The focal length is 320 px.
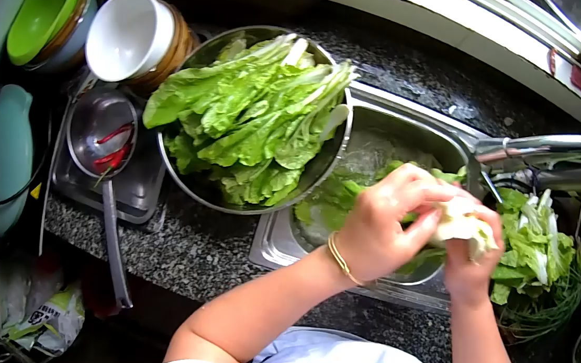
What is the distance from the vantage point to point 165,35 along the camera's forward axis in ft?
1.376

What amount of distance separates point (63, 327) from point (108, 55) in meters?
0.868

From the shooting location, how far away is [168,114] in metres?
0.469

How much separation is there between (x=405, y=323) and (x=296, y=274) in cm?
35.9

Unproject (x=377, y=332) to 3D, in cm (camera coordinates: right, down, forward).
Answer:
(15.7, 28.1, 53.8)

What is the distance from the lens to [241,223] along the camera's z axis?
0.562 meters

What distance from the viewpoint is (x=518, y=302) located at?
1.560ft

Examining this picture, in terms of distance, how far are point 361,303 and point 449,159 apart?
1.225 ft

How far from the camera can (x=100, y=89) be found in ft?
1.711

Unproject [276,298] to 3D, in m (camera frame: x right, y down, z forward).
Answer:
(-0.015, 0.113, 0.300)

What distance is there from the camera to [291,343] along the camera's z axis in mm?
458

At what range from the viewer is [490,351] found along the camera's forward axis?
290 mm

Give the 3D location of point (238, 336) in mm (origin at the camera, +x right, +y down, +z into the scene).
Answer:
(-58, 158, 304)

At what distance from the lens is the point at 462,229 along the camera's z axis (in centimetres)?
25.8

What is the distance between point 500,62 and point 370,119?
31.0 centimetres

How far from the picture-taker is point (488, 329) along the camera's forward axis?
11.61 inches
